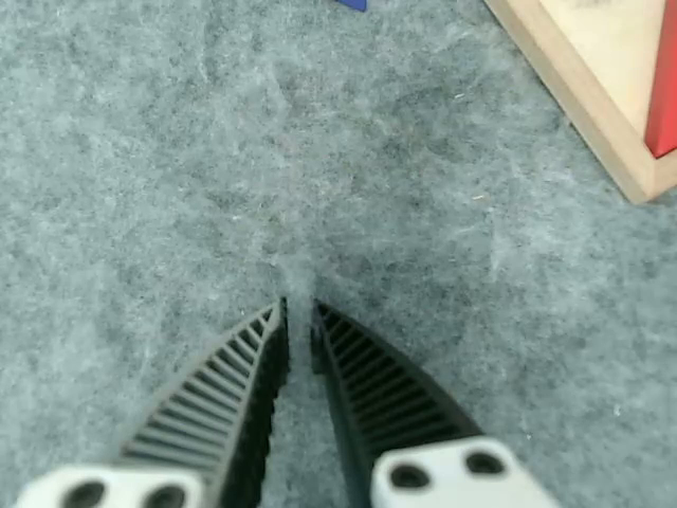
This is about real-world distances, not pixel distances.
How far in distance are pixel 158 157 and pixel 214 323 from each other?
61mm

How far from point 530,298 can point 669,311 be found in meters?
0.043

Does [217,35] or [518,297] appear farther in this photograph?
[217,35]

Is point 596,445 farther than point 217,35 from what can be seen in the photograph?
No

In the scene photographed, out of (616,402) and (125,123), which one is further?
(125,123)

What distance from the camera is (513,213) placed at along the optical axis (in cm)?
15.9

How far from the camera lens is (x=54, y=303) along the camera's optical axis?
0.514 ft

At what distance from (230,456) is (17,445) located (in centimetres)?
10.7

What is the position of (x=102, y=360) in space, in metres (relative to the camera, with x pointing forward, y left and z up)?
(0.152, 0.075, -0.033)

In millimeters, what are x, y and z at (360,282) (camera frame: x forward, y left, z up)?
(155, -7, -9)

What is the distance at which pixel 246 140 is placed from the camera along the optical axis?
0.166m

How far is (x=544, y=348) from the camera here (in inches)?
5.87

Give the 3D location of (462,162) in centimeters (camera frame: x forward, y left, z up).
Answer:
(16.3, -4.3, 3.1)

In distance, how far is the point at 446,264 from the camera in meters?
0.156

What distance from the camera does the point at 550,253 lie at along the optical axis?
15.6 cm

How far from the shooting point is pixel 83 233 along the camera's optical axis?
16.1cm

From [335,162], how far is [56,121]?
0.099m

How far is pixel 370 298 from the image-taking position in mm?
154

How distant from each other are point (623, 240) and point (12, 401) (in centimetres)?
20.2

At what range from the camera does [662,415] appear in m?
0.144

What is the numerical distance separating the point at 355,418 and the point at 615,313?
0.104 meters
